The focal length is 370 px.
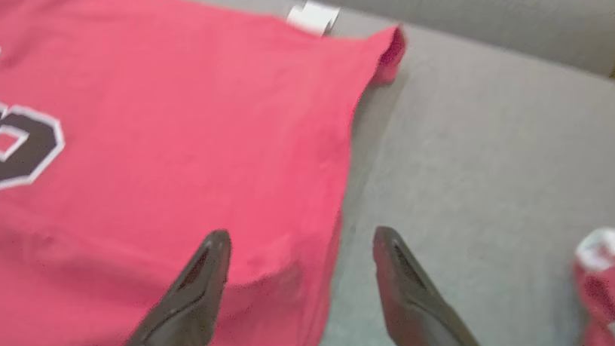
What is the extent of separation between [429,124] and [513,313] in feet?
0.353

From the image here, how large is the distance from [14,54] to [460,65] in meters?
0.272

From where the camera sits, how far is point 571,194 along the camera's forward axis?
198mm

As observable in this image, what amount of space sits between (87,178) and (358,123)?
13.8cm

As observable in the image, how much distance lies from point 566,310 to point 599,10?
1.157 feet

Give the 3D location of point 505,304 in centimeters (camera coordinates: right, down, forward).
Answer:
(8.6, 5.7, 15.8)

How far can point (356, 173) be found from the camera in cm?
18.8

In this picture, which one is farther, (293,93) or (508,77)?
(508,77)

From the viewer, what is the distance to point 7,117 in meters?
0.183

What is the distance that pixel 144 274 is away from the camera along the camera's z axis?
0.413 feet

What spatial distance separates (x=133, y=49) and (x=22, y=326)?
0.158 metres

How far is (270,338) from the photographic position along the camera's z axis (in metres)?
0.133

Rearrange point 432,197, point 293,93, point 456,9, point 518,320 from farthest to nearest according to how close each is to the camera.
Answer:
point 456,9, point 293,93, point 432,197, point 518,320

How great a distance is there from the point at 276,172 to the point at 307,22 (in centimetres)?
13.5

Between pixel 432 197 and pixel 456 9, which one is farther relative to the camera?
pixel 456 9

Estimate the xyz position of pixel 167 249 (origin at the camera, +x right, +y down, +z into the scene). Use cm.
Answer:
(-5.9, 3.2, 15.2)

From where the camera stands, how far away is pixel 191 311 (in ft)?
0.254

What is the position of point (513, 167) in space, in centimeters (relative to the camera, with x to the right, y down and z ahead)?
(11.1, -0.3, 20.3)

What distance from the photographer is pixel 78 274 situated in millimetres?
130

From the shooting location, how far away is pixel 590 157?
21.8 cm

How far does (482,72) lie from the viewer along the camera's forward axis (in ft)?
0.840

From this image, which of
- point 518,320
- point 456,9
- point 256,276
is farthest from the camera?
point 456,9

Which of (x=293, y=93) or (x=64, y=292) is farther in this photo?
(x=293, y=93)
